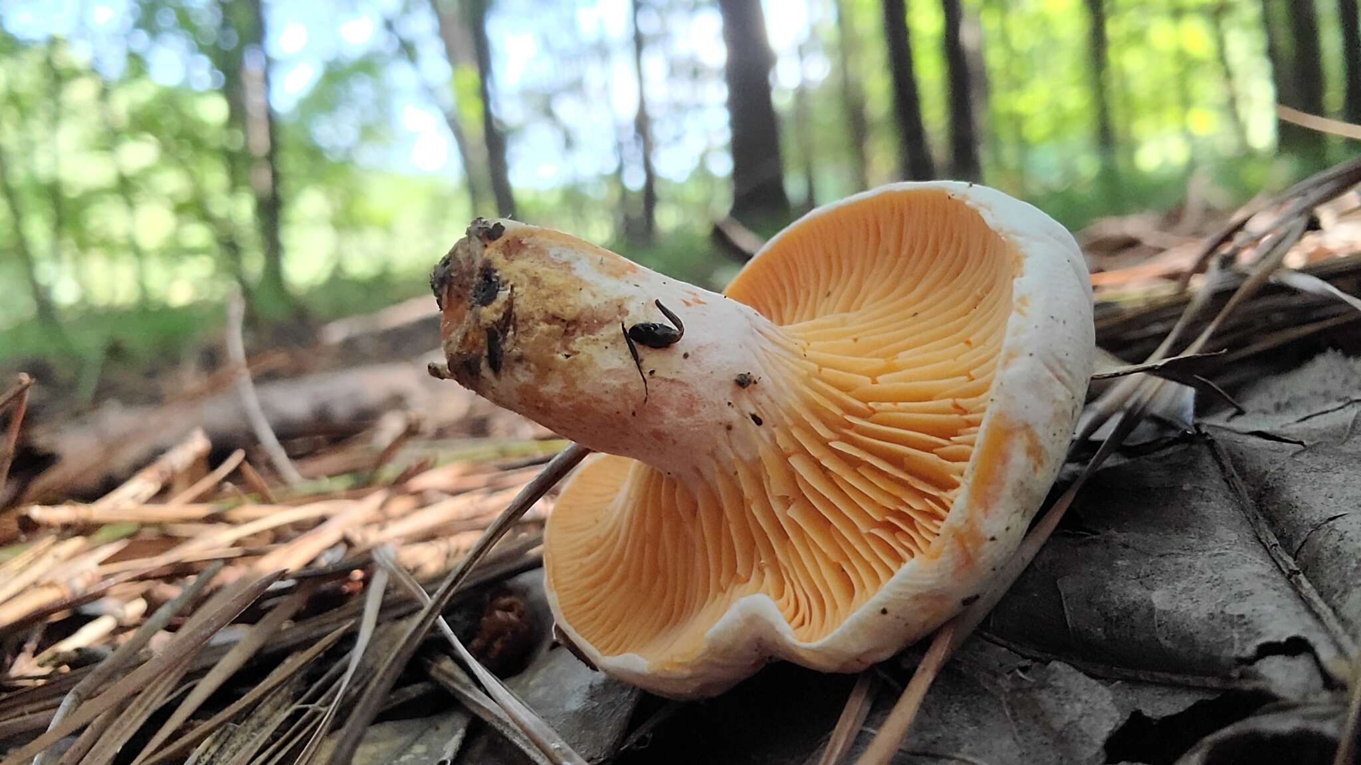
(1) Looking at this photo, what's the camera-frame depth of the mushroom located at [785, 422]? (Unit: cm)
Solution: Depth: 11.3 centimeters.
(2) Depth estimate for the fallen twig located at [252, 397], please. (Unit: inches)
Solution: Its depth is about 9.5 inches.
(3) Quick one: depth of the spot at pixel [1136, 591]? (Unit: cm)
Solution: Maybe 9.7 centimeters.
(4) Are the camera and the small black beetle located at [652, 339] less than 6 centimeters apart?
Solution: no
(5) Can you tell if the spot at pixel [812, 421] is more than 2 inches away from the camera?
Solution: yes
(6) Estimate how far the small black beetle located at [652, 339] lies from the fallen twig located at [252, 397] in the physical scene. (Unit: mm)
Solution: Approximately 179 millimeters.
